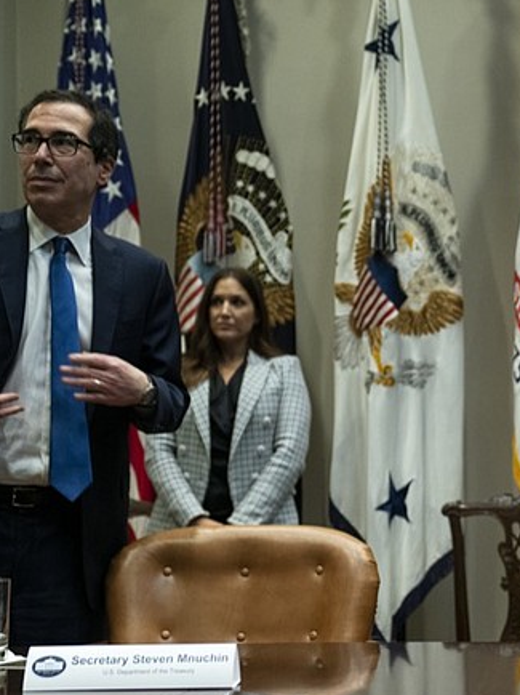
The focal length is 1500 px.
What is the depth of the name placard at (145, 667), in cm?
158.5
